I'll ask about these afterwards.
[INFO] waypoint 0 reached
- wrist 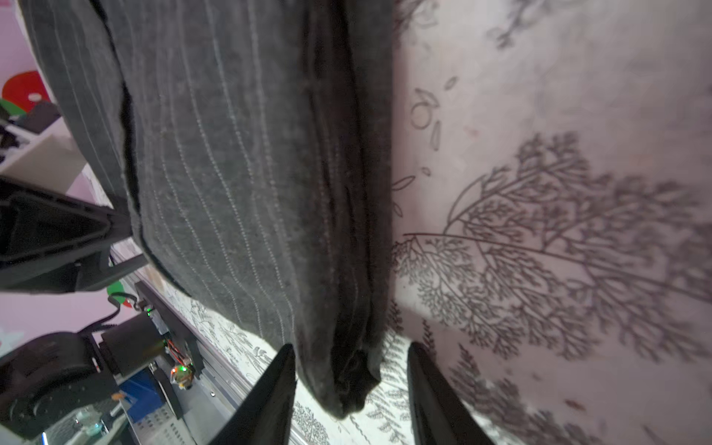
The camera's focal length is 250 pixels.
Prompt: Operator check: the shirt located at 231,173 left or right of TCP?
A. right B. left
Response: B

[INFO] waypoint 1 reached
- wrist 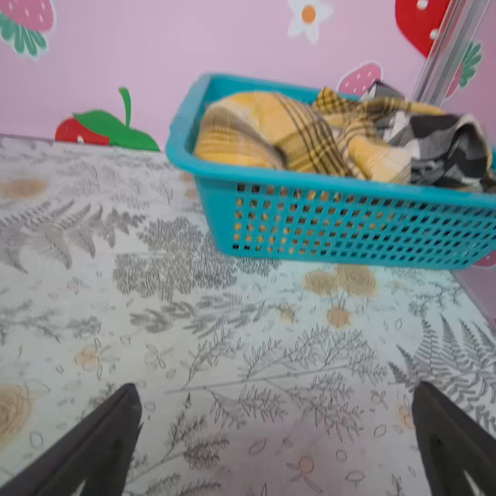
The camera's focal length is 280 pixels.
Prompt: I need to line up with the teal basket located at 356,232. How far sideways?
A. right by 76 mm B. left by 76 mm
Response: A

